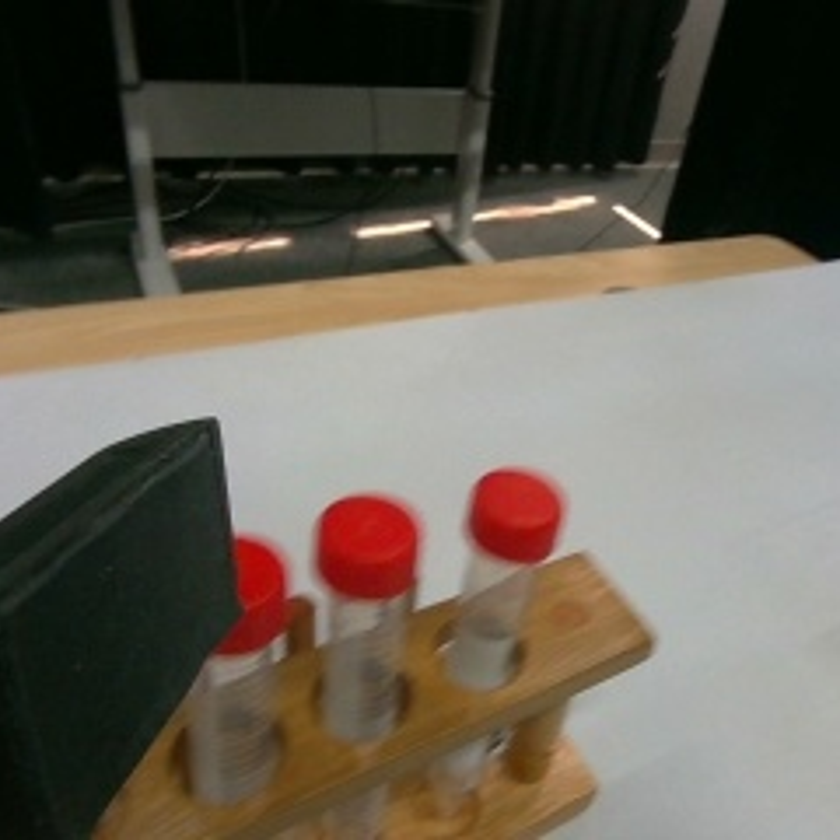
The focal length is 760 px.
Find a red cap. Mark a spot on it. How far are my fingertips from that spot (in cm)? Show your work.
Where the fingertips would meet: at (597, 472), depth ~ 11.4 cm
Red cap: at (365, 530), depth ~ 14.9 cm
Forward = object depth - fingertip depth = 14.9 - 11.4 = 3.5 cm
Right of the fingertips ~ -4.2 cm
Down from the fingertips ~ 1.4 cm
Distance = sqrt(forward**2 + right**2 + down**2) = sqrt(3.5**2 + (-4.2)**2 + 1.4**2) = 5.6 cm
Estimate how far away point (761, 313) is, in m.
0.57
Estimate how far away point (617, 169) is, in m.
2.74
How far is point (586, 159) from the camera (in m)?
2.64
